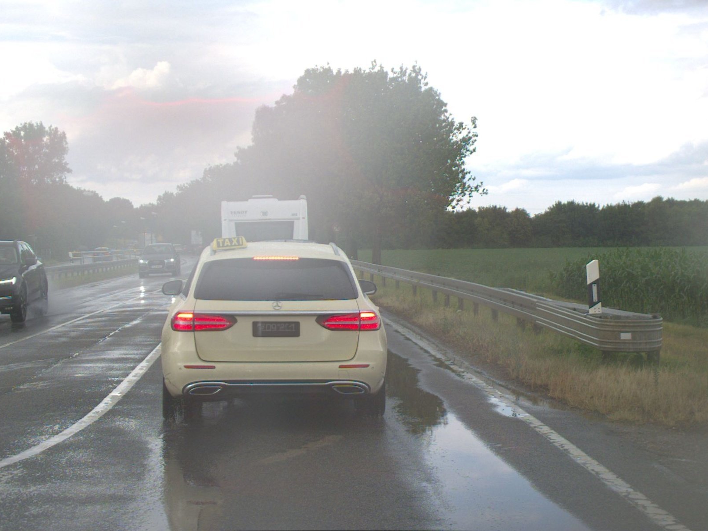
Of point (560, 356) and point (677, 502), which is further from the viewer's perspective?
point (560, 356)

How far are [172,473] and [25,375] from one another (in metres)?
6.33

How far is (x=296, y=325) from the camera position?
11.5m

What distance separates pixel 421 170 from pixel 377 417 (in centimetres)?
6654

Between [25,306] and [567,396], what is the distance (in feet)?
60.1

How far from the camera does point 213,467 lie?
11478 millimetres

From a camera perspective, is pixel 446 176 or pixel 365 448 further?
pixel 446 176

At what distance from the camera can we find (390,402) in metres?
12.1

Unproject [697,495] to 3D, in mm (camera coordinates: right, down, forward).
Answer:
(2043, 1363, 9049)

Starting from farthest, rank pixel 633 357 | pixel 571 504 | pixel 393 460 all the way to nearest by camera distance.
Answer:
pixel 633 357 → pixel 393 460 → pixel 571 504

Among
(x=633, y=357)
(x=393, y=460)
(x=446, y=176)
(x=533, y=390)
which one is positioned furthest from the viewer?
(x=446, y=176)

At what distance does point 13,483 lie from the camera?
9.50 metres

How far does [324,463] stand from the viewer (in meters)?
11.3

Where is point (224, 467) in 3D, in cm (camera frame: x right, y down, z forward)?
(-99, 153, 1157)

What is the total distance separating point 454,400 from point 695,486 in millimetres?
5102

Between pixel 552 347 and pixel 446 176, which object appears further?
pixel 446 176

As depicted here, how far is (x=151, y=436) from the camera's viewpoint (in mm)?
11487

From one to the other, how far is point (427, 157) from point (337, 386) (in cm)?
6740

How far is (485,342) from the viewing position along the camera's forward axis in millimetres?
19607

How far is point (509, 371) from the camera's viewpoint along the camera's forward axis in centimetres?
1684

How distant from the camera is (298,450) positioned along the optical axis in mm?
11093

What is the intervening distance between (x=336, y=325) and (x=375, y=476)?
6.93 feet

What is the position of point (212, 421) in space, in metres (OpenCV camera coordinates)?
(-1.07, 1.17, 11.49)
